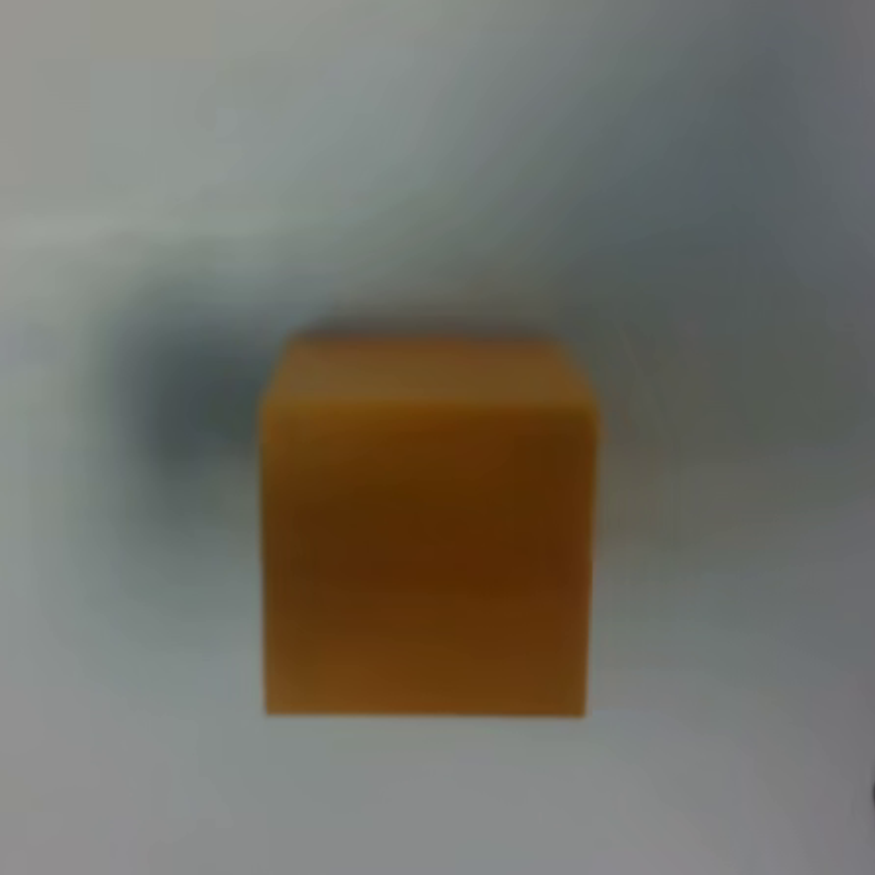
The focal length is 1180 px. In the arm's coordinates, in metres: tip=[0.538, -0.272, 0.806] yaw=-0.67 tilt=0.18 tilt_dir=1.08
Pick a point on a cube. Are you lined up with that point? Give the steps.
Cube: pixel (426, 520)
Where the gripper would land: (382, 636)
Error right in the image: about 0.005 m
Error up in the image: about 0.014 m
Image right, in the arm's axes = (cos(yaw), sin(yaw)) = (cos(-0.67), sin(-0.67)) = (0.784, -0.621)
Image up, in the arm's axes = (-sin(yaw), cos(yaw)) = (0.621, 0.784)
Move = error right * image right + error up * image up = 0.005 * (0.784, -0.621) + 0.014 * (0.621, 0.784) = (0.013, 0.008) m
Goal = tip + move = (0.538, -0.272) + (0.013, 0.008) = (0.551, -0.264) m
Length of the move = sqrt(0.013^2 + 0.008^2) = 0.015 m
Lined up (within 0.02 m)? 0.015 < 0.02, so yes
